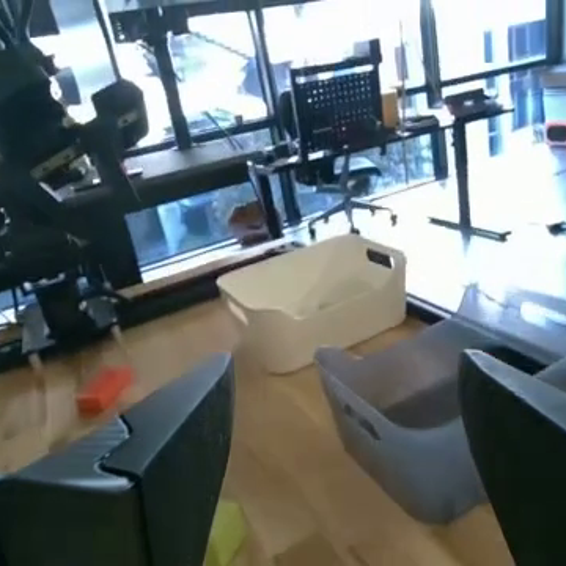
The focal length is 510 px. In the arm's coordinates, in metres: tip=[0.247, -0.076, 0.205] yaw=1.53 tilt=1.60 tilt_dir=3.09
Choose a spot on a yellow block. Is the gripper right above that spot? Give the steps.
Yellow block: pixel (228, 519)
Going straight down, the gripper lands: below the image
Offset right in the image: about -0.095 m
Offset up in the image: about 0.167 m
Image right, in the arm's axes = (cos(yaw), sin(yaw)) = (cos(1.53), sin(1.53)) = (0.041, 0.999)
Image up, in the arm's axes = (-sin(yaw), cos(yaw)) = (-0.999, 0.041)
Move = offset right * image right + offset up * image up = -0.095 * (0.041, 0.999) + 0.167 * (-0.999, 0.041) = (-0.171, -0.088) m
Goal = tip + move = (0.247, -0.076) + (-0.171, -0.088) = (0.076, -0.164) m
Distance to move = sqrt((-0.171)^2 + (-0.088)^2) = 0.192 m
Lined up (within 0.02 m)? 0.192 >= 0.02, so no
